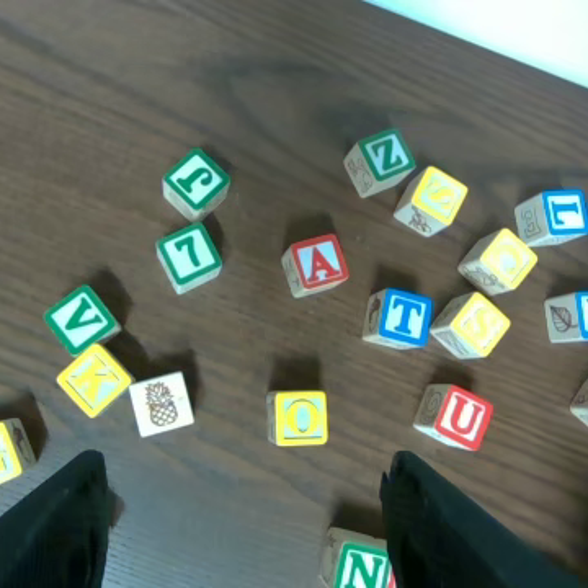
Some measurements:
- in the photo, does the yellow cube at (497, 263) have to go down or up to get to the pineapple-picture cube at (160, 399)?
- down
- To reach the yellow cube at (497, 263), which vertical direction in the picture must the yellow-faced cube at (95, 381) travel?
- up
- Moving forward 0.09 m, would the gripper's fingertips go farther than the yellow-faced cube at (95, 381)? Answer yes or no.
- no
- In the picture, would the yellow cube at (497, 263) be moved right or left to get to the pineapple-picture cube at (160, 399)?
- left
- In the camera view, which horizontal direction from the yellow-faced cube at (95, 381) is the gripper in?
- right
